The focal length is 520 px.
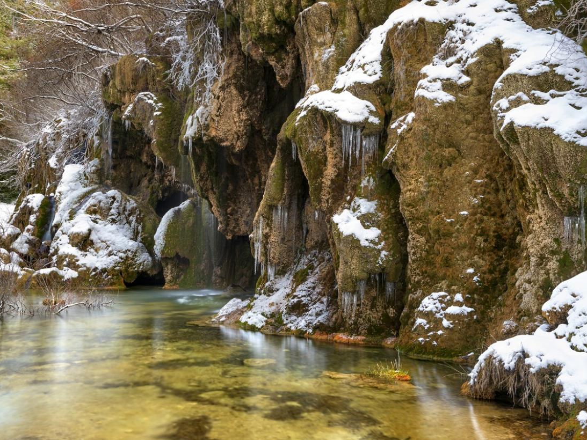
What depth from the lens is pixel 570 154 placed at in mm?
6820

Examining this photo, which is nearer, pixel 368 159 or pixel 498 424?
pixel 498 424

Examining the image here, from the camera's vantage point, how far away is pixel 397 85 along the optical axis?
385 inches

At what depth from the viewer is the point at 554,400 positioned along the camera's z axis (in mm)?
5578

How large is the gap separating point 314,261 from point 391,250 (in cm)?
292

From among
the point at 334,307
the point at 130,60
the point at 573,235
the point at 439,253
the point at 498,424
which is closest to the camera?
the point at 498,424

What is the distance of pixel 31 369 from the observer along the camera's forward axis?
7720 mm

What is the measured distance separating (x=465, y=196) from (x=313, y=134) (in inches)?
133

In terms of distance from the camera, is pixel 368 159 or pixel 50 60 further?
pixel 50 60

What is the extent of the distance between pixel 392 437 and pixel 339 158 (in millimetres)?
6153

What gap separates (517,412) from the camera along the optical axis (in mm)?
5922

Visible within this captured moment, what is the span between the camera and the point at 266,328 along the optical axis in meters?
11.3

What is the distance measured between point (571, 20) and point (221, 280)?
621 inches

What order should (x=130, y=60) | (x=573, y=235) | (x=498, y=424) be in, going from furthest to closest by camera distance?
(x=130, y=60), (x=573, y=235), (x=498, y=424)

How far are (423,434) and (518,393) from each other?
154 centimetres

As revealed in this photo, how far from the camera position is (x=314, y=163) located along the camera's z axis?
10687mm

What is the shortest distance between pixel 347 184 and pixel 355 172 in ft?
1.01

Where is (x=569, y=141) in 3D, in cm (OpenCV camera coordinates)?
(355, -101, 680)

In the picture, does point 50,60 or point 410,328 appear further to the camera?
point 50,60

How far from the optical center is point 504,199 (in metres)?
8.46

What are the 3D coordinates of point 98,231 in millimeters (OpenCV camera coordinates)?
(-7982, 472, 21297)

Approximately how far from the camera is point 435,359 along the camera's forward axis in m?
8.31

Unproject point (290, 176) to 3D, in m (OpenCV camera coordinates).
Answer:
(-0.06, -1.03, 12.28)
